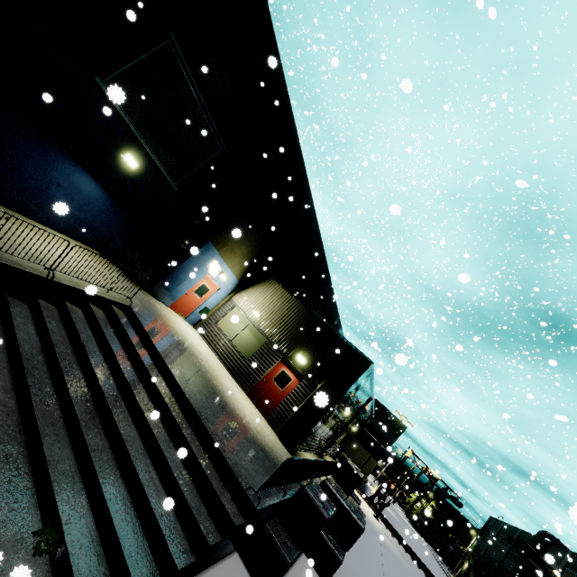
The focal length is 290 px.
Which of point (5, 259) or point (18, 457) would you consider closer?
point (18, 457)

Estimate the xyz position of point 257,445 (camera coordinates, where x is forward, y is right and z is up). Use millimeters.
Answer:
(8586, -926, -4682)

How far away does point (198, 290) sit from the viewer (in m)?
14.9

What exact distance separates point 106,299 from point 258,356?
7.68 m

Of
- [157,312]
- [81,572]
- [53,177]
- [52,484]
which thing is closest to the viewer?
[81,572]

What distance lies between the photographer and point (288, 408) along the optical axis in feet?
41.3

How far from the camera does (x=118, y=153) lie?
9398 mm

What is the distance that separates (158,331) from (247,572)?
6.48 m

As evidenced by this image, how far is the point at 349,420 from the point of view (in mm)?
18797

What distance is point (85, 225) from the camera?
9.93 meters

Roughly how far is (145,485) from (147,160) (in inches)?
383

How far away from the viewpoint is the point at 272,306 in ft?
50.8

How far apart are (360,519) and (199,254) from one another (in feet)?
40.3

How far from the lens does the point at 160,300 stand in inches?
519

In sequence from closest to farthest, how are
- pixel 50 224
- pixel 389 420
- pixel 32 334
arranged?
pixel 32 334
pixel 50 224
pixel 389 420

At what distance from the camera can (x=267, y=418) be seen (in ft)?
41.3

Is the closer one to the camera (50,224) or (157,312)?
(50,224)

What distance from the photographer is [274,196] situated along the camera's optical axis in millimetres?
5977

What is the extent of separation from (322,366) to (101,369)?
906 centimetres

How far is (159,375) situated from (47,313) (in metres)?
2.92

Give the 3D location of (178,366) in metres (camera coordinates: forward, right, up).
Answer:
(8.15, -3.09, -2.20)

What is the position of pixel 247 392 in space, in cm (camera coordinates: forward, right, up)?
(1351, -192, -488)

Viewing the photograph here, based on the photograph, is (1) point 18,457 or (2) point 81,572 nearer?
(2) point 81,572
